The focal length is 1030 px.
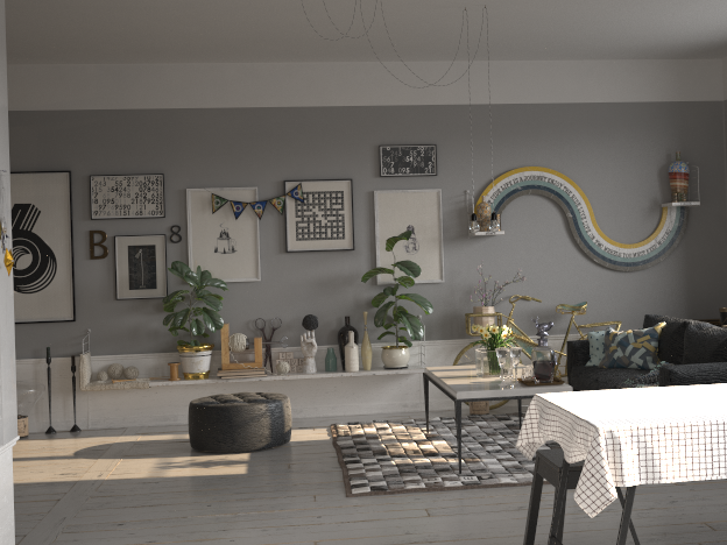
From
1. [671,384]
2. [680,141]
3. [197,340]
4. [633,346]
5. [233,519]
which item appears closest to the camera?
[233,519]

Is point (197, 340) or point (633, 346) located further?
point (197, 340)

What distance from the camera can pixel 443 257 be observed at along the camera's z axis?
28.9 feet

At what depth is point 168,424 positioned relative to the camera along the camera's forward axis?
866 cm

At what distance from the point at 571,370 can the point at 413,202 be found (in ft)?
6.43

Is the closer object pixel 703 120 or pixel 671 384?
pixel 671 384

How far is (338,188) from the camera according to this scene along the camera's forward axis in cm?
875

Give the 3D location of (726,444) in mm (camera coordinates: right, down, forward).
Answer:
(1126, 534, 3152)

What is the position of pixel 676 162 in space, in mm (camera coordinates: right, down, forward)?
(2733, -962, 8842)

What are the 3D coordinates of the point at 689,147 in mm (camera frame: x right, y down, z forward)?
(2899, -1115, 9002)

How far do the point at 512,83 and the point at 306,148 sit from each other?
1.87 metres

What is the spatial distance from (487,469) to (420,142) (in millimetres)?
3483

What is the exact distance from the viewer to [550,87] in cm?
890

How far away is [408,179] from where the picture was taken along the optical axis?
881cm

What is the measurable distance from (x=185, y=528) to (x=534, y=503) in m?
1.84

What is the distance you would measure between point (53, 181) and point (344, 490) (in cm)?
409

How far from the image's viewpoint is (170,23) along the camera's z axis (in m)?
7.22

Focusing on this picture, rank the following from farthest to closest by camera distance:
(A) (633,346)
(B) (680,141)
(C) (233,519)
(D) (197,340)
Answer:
(B) (680,141) → (D) (197,340) → (A) (633,346) → (C) (233,519)

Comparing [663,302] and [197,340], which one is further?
[663,302]

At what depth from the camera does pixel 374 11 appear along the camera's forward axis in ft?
22.8

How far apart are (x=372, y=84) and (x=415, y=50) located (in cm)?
60

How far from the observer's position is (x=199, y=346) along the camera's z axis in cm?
837

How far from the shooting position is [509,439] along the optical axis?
7217mm
